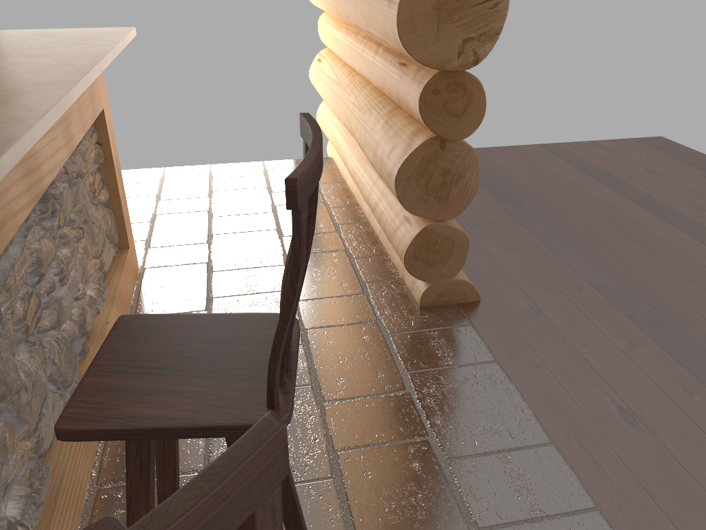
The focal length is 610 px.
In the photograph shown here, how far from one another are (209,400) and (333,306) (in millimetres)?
1973

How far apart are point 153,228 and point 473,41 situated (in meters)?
2.46

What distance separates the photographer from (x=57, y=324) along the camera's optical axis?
6.88 ft

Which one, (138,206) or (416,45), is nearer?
(416,45)

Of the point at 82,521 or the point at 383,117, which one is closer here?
the point at 82,521

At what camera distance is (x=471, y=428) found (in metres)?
2.32

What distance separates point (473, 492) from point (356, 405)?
589mm

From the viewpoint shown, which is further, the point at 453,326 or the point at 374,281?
the point at 374,281

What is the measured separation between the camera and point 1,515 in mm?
1572

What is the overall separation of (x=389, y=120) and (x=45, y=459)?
2.15 meters

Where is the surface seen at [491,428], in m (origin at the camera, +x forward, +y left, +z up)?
(2.32, -0.52, -0.62)

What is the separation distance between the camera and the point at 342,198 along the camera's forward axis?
176 inches

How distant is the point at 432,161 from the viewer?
276 cm

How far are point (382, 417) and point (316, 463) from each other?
34cm

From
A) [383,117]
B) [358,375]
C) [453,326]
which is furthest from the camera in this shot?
[383,117]

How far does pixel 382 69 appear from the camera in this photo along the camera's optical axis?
10.4ft

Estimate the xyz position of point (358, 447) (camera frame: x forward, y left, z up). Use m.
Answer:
(2.23, -0.02, -0.66)

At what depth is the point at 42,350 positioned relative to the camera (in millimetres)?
1868

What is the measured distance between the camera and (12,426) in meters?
1.61

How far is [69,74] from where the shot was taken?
1986 mm

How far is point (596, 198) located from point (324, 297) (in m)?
2.40

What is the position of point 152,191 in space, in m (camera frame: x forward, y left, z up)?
(4.62, 1.51, 0.56)

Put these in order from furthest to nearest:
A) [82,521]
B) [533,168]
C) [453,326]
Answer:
[533,168], [453,326], [82,521]
